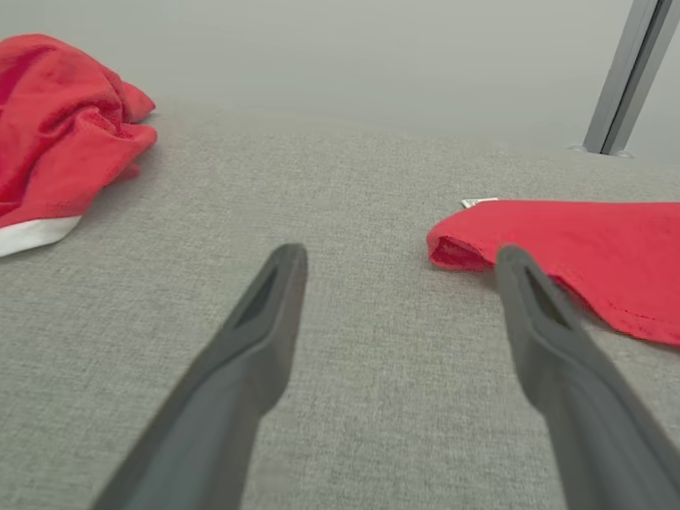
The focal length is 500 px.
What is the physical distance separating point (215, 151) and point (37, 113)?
108 mm

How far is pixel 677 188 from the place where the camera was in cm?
34.4

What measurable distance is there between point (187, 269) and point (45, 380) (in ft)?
0.247

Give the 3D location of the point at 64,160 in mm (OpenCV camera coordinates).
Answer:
(-146, -51, 285)

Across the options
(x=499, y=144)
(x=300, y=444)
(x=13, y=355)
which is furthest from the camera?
(x=499, y=144)

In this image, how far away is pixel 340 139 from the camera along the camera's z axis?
401 mm

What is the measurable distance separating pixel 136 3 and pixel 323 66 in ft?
0.869

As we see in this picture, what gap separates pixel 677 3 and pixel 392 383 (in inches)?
25.42

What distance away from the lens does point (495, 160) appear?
37.7 cm

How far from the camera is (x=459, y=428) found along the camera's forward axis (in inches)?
7.58

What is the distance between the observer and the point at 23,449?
0.194 meters

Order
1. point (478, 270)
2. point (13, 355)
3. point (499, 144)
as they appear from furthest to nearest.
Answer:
point (499, 144), point (478, 270), point (13, 355)

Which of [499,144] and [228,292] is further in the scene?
[499,144]

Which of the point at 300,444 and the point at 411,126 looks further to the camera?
the point at 411,126

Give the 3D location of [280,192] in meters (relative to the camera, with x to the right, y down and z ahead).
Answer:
(-0.036, -0.039, 0.321)

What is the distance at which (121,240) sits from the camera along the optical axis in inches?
11.12

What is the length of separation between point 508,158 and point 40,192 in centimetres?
30.9

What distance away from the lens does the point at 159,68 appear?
2.481ft

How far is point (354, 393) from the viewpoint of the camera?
20.5 cm

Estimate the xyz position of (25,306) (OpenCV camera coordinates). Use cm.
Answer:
(-14.0, 2.3, 24.7)

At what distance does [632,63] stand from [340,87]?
0.407 m

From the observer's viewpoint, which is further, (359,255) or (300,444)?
(359,255)

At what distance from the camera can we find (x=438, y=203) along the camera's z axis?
1.031 feet
